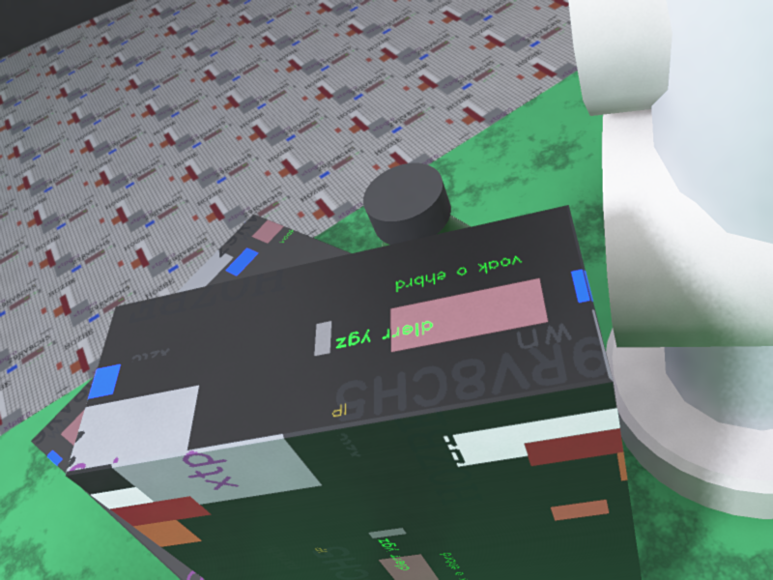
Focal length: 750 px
**Depth reading at the box at x=372, y=417 in cm?**
19 cm.

**What's the camera's distance to the surface at x=737, y=331 in cm?**
27 cm.

**What depth would a depth sensor at the camera report for the surface at x=207, y=431 in cm?**
20 cm.

**Please tell me whether the surface at x=621, y=353 or the surface at x=251, y=264 is farther from the camera.**
The surface at x=251, y=264.

**At what distance from the camera does the surface at x=675, y=445 appear in cm?**
35 cm.

